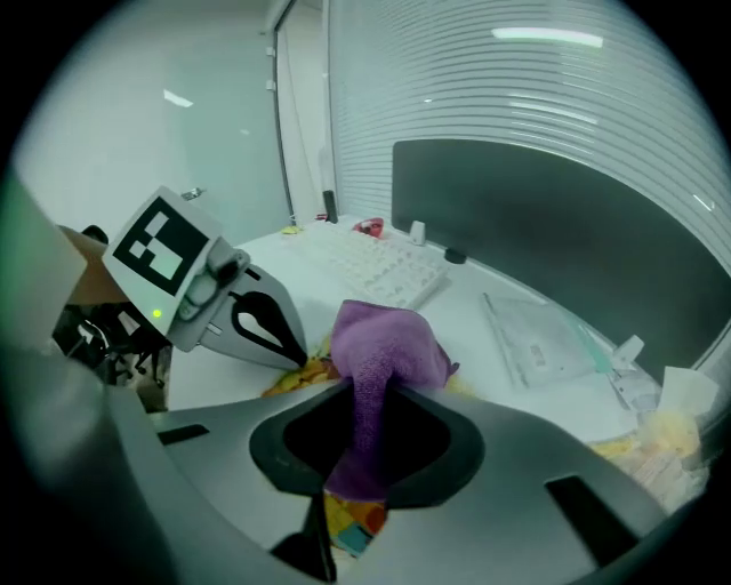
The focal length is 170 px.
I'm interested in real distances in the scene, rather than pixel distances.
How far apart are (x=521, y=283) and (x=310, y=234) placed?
1.774ft

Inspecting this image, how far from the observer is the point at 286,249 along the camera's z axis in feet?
1.475

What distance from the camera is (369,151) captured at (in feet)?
1.642

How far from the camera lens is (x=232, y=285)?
0.137 metres

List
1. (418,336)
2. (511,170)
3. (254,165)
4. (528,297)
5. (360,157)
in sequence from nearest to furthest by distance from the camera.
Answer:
(418,336) < (511,170) < (528,297) < (360,157) < (254,165)

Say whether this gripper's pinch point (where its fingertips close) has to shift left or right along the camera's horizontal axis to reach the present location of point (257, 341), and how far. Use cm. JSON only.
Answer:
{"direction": "left", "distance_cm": 9.9}

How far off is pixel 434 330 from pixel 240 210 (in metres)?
1.701

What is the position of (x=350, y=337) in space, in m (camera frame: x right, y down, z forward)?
(-0.013, 0.034, 0.124)

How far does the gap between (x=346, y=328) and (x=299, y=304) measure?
0.567 feet

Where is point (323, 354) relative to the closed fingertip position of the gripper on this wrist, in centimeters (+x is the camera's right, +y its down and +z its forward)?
(-4.7, 2.4, 9.3)

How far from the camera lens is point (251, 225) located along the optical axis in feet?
4.296

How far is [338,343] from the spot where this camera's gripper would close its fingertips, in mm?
29

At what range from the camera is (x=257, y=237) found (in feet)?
4.545

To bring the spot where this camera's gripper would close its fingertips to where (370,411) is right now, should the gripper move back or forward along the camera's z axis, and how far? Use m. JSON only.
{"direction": "back", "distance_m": 0.021}

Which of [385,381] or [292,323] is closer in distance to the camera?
[385,381]

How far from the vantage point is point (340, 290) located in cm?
30.1

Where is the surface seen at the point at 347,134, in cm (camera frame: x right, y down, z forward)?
(-7.8, -60.5, 52.5)

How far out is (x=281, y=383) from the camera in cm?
16.7

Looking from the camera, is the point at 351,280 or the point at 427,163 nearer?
the point at 351,280

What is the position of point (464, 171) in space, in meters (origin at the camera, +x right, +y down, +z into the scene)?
(0.197, -0.245, 0.284)

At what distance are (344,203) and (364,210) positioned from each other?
14.6 cm

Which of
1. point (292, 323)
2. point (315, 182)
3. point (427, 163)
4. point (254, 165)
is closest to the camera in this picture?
point (292, 323)

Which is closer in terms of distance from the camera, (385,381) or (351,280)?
(385,381)

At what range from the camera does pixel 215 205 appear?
1063 mm

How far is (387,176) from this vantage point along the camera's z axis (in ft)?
1.630

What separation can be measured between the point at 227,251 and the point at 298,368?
13.3 centimetres

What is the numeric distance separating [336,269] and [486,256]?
1.049 feet
